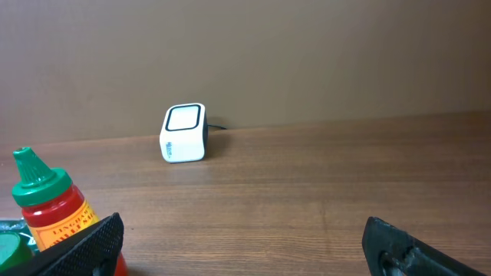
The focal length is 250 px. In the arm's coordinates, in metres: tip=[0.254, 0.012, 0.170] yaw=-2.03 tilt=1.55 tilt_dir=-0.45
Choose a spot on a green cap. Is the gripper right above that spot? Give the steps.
Green cap: pixel (44, 182)
Going straight down, the gripper lands: below the image
Offset right in the image: about -0.170 m
Offset up in the image: about 0.095 m
Image right, in the arm's axes = (cos(yaw), sin(yaw)) = (cos(-2.03), sin(-2.03)) = (-0.443, -0.896)
Image up, in the arm's axes = (-sin(yaw), cos(yaw)) = (0.896, -0.443)
Move = offset right * image right + offset up * image up = -0.170 * (-0.443, -0.896) + 0.095 * (0.896, -0.443) = (0.160, 0.110) m
Goal = tip + move = (0.254, 0.012) + (0.160, 0.110) = (0.414, 0.122) m
Distance to move = sqrt(0.160^2 + 0.110^2) = 0.194 m
Lined up (within 0.02 m)? 0.194 >= 0.02, so no
